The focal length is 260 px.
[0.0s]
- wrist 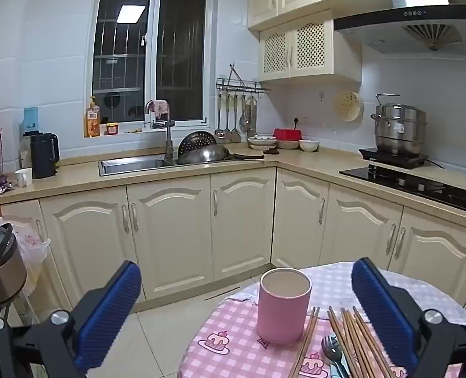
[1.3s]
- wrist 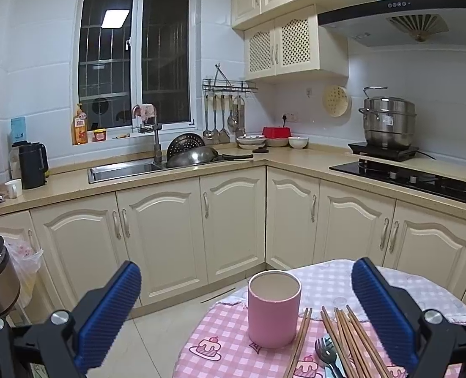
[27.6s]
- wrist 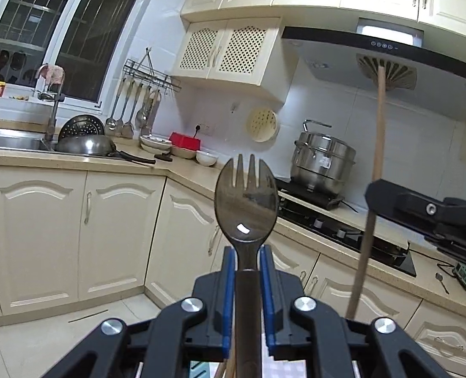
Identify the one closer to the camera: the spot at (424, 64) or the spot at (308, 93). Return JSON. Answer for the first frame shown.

{"value": "spot at (424, 64)"}

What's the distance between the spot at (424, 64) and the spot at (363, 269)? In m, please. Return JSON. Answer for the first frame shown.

{"value_m": 1.63}

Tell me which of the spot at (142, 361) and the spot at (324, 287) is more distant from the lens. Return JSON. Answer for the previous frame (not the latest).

{"value": "spot at (142, 361)"}

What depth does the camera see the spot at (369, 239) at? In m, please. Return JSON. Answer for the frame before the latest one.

{"value_m": 1.01}

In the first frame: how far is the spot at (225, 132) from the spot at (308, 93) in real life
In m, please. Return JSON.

{"value_m": 0.74}

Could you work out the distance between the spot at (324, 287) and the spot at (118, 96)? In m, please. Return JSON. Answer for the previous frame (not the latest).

{"value_m": 1.70}

